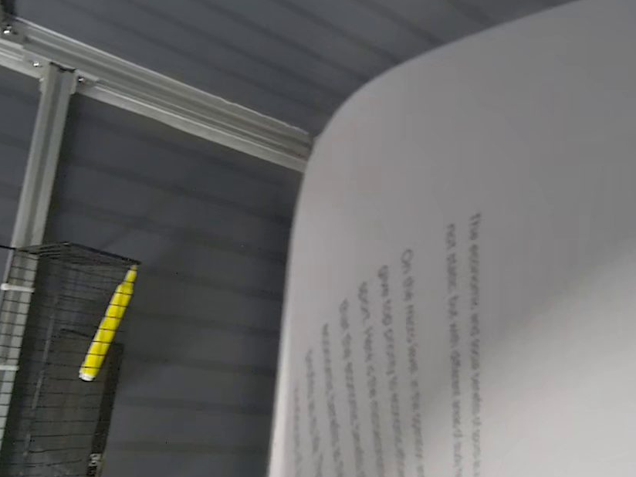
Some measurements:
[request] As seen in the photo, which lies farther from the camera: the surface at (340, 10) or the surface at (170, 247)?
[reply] the surface at (170, 247)
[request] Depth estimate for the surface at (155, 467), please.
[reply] about 0.696 m
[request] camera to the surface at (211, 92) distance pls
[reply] about 0.759 m
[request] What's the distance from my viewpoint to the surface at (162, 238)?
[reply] about 0.732 m
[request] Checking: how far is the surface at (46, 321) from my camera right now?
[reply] about 0.625 m
